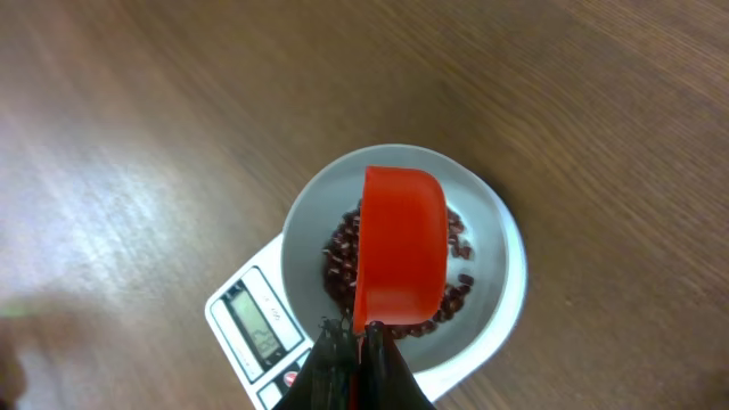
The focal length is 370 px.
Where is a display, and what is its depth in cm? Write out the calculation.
Location: (267, 345)
Edge pixels: (236, 295), (272, 353)
Size in pixels = √((272 − 236)² + (353 − 295)²) = 68 px
True size ≈ 5.1 cm
Depth = focal length × true size ÷ size in pixels = 370 × 5.1 ÷ 68 = 27.7 cm
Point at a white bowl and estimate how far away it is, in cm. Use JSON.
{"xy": [457, 347], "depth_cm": 18.2}
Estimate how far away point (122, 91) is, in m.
0.389
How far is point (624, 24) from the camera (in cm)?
27.5
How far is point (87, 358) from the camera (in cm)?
32.1
